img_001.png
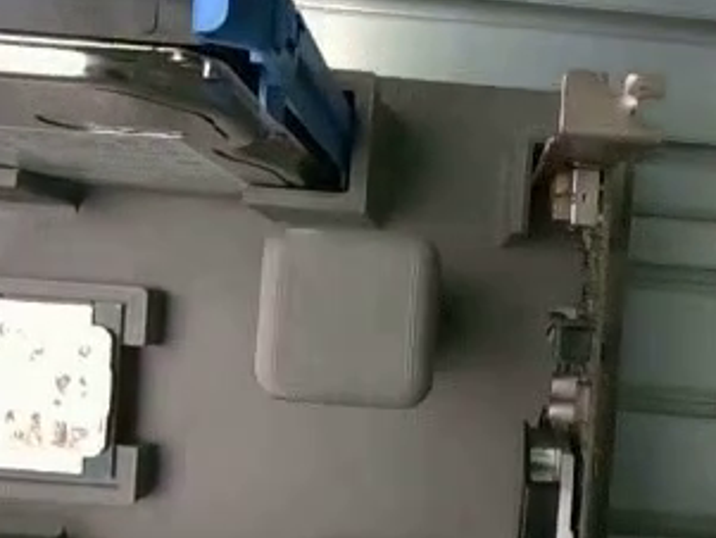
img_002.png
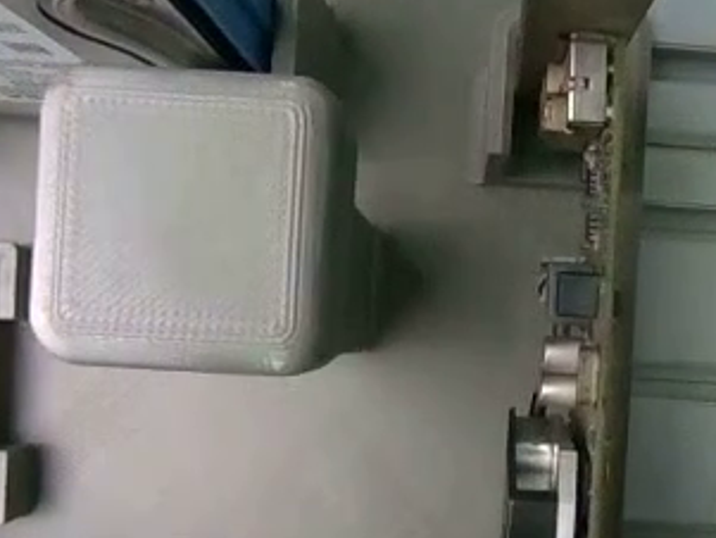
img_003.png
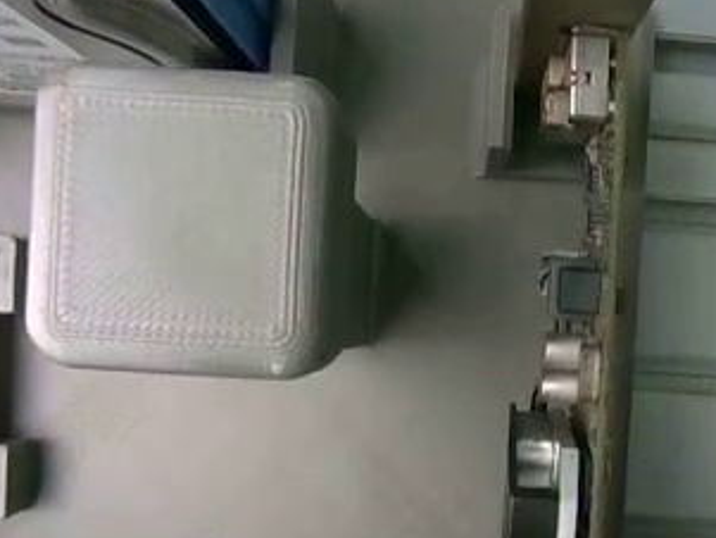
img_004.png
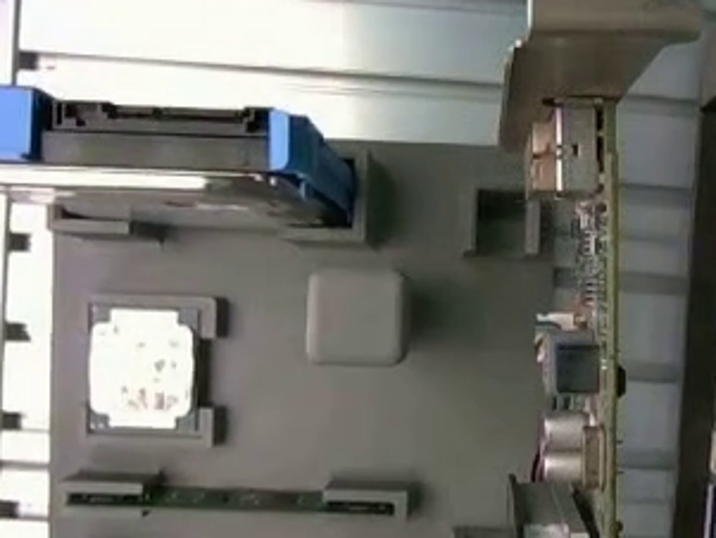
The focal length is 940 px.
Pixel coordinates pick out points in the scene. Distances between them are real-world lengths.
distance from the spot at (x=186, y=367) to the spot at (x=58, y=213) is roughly 0.080 m
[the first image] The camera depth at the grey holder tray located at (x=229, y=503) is 0.300 m.
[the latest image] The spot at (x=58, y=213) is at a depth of 0.397 m.
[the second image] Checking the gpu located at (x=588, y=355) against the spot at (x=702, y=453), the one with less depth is the gpu located at (x=588, y=355).
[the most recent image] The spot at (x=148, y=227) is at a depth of 0.413 m.
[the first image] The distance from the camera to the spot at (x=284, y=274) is 0.157 m.
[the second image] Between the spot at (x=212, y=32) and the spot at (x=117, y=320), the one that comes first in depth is the spot at (x=117, y=320).
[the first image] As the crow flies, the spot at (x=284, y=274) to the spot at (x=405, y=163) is 0.146 m.
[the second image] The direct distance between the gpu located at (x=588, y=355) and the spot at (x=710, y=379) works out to 0.093 m.
